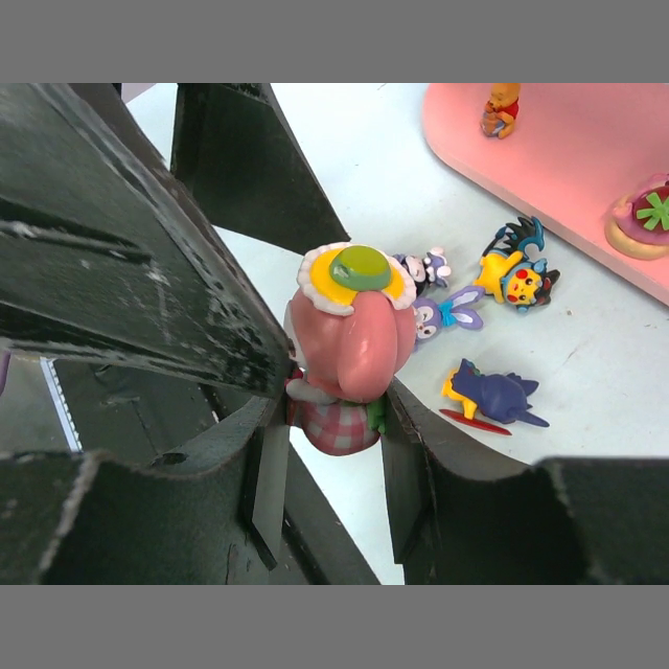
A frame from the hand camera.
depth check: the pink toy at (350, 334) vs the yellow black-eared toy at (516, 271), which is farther yellow black-eared toy
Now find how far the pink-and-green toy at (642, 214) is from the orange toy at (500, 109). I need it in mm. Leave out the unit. 156
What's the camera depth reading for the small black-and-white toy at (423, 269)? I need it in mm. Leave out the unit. 343
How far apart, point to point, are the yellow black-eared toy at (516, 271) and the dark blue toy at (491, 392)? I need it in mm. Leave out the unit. 98
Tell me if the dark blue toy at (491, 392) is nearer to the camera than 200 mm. No
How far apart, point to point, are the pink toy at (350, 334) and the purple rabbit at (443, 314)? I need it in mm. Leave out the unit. 244
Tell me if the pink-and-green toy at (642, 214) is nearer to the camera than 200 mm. No
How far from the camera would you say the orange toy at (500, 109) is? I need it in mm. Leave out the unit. 355
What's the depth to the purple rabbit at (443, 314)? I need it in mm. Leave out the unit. 330
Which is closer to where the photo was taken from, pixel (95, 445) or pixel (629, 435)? pixel (629, 435)
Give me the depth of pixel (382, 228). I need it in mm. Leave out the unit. 399
